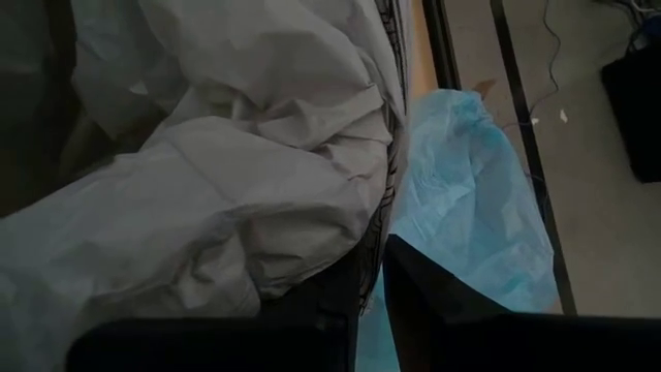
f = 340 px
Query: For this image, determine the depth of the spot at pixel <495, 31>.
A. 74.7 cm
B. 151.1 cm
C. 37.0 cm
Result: B. 151.1 cm
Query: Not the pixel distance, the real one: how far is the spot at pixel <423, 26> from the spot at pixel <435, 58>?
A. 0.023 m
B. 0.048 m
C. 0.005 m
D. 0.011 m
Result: B. 0.048 m
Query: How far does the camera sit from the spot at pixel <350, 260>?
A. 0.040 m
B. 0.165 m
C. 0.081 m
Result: C. 0.081 m
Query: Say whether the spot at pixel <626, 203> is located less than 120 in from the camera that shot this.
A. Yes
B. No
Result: A. Yes
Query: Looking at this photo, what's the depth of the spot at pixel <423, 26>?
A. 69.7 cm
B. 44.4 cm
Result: B. 44.4 cm
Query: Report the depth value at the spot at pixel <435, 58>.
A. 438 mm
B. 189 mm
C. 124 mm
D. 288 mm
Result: A. 438 mm
